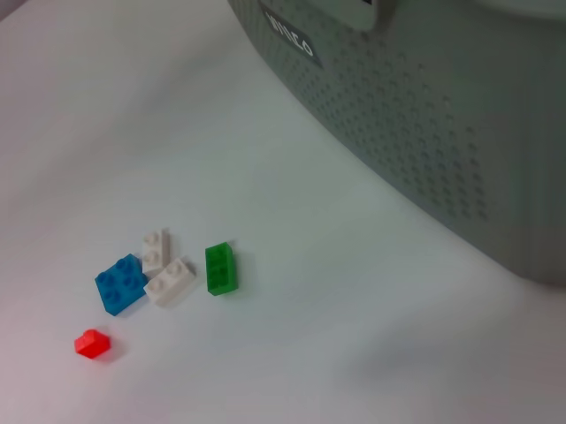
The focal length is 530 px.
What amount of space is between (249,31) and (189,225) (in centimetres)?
14.5

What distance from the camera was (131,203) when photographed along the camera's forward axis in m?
0.415

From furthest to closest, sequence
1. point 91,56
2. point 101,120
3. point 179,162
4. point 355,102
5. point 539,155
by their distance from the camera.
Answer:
1. point 91,56
2. point 101,120
3. point 179,162
4. point 355,102
5. point 539,155

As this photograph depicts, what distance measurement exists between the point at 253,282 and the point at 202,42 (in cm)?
24.7

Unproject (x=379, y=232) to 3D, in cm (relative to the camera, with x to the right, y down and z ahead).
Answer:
(5.5, 1.1, 32.2)

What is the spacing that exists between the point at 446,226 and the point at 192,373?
0.566ft

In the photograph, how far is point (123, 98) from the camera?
0.483m

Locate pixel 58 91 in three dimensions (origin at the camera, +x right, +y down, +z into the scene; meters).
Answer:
(-0.224, -0.120, 0.527)

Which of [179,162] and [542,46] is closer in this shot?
[542,46]

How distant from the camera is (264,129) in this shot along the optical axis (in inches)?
15.74

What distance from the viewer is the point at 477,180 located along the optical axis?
0.729 feet

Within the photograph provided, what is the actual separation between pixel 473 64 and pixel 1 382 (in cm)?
37.2

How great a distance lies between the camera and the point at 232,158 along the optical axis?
398 mm

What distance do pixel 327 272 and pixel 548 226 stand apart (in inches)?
5.52

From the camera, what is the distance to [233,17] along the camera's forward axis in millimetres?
480

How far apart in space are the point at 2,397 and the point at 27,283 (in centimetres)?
8.5

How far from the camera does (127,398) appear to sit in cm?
33.3

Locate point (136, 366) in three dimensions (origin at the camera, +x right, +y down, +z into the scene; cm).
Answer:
(-9.6, 9.6, 34.2)

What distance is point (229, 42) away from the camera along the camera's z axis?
465 mm

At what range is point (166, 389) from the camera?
12.83 inches

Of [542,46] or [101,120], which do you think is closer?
[542,46]

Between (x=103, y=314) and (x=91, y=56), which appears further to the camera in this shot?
(x=91, y=56)

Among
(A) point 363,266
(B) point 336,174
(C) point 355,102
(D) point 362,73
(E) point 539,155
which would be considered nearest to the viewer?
(E) point 539,155
